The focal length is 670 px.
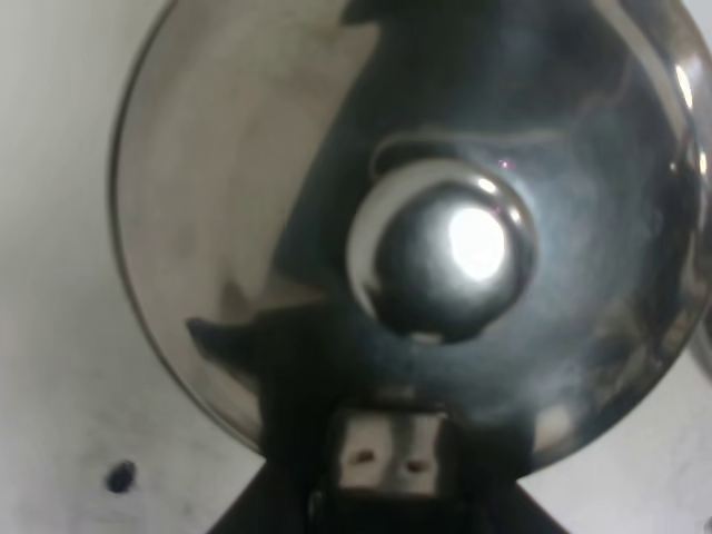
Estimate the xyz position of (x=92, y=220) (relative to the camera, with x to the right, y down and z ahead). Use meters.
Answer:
(-0.081, -0.013, 0.210)

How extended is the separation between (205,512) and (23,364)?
0.07 meters

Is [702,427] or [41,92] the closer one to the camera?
[702,427]

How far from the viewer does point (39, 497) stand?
7.86 inches

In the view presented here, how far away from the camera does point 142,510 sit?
0.20 m

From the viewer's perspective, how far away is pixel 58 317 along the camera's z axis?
0.21 meters

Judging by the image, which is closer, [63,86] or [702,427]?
[702,427]

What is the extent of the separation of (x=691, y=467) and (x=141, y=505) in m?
0.15

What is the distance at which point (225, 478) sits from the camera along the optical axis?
0.642 feet

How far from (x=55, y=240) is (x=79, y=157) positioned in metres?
0.03

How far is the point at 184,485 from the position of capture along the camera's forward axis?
196mm

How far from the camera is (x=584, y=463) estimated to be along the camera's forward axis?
0.611ft

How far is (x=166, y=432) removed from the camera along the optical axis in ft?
0.65

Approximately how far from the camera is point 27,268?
210 mm

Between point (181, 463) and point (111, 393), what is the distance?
3.0 centimetres

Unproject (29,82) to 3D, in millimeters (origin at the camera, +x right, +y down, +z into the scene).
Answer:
(-104, -58, 218)

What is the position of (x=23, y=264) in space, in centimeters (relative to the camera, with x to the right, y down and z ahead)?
(-10.2, 0.0, 21.0)

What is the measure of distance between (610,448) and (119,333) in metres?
0.14

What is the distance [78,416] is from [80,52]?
11.4 centimetres

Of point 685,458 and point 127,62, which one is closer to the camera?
point 685,458

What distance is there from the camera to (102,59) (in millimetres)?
217
